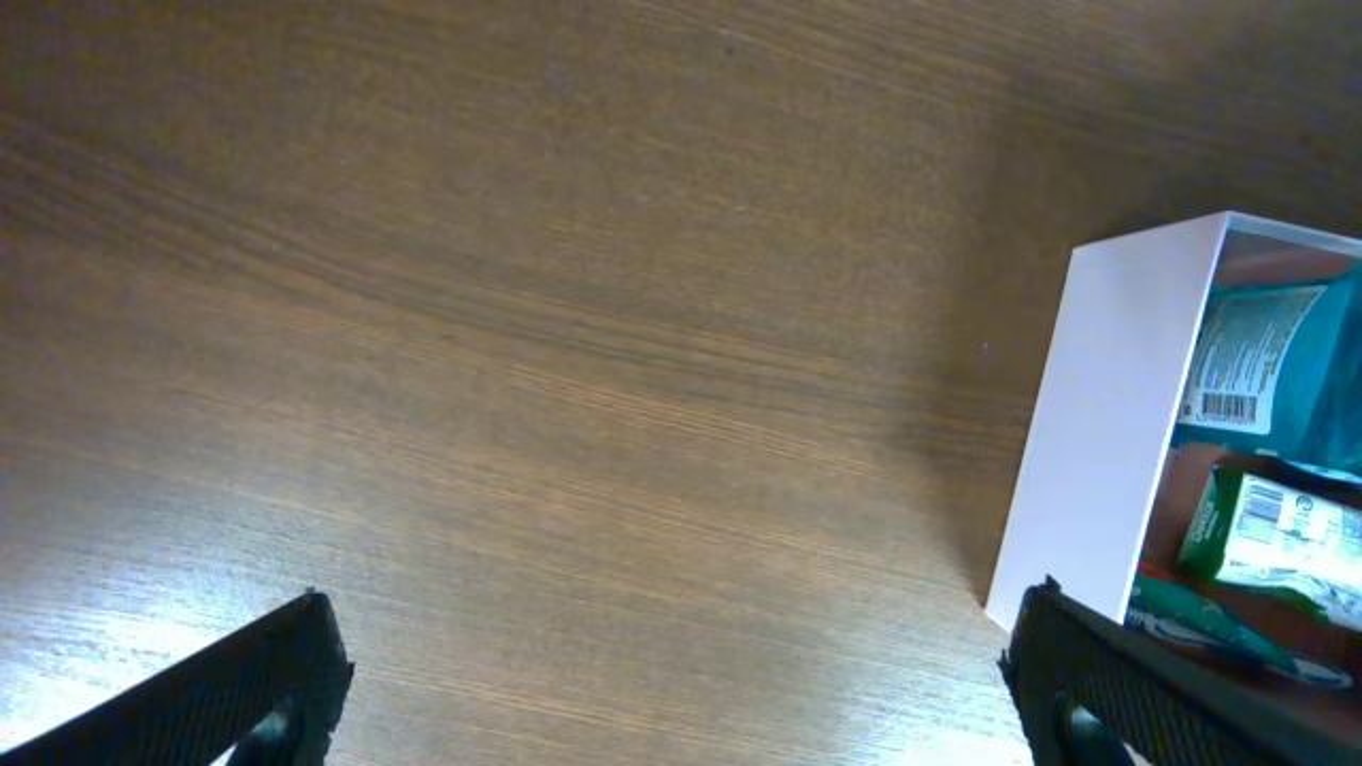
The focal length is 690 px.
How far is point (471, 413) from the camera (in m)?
0.34
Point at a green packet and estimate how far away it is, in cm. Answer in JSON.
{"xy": [1273, 539], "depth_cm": 32.0}
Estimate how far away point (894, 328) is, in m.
0.34
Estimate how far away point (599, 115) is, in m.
0.33
